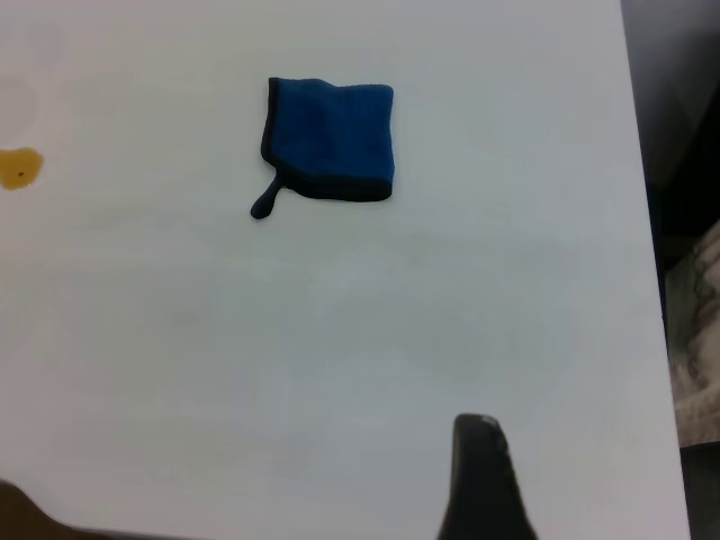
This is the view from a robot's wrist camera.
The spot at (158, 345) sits 50.6 cm from the camera.
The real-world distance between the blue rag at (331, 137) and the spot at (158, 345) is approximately 22.3 cm.
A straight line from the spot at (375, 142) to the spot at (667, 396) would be 29.9 cm long.
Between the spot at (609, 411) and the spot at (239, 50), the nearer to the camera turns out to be the spot at (609, 411).
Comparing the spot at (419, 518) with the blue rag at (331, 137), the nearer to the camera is the spot at (419, 518).
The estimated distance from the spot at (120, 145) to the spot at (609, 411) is 44.5 cm.
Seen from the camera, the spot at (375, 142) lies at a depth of 58.0 cm.
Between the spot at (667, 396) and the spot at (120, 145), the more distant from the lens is the spot at (120, 145).
